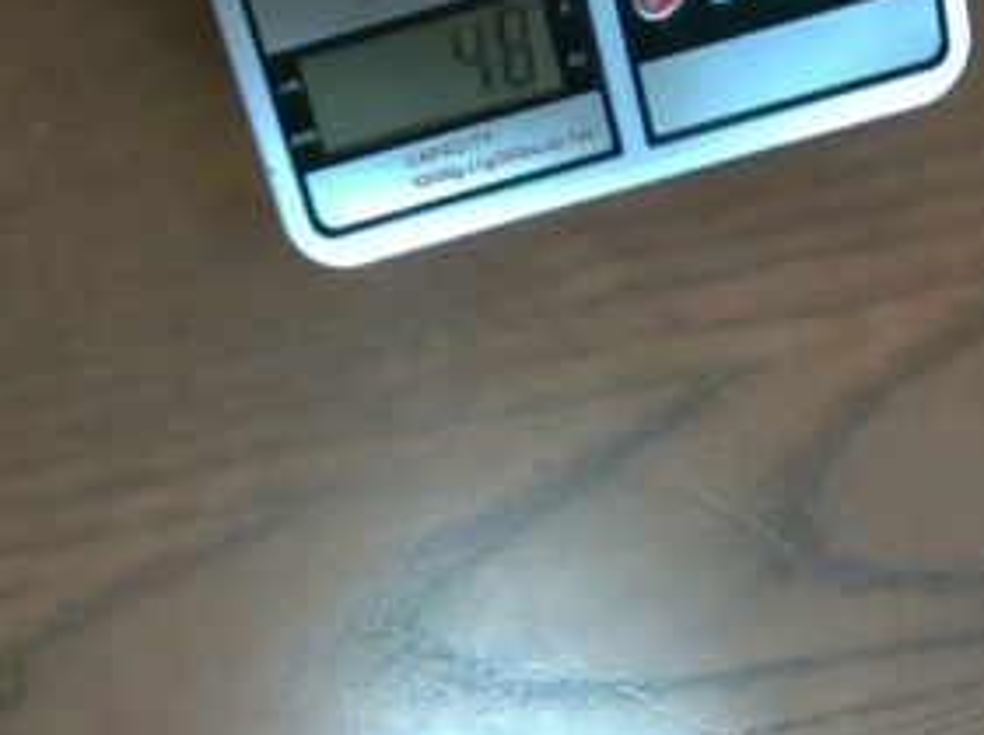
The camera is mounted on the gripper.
| the display len | 0.051 metres |
| the display width across | 0.020 metres |
| range the display at (463,64) to the white scale at (527,40) | 0.014 metres |
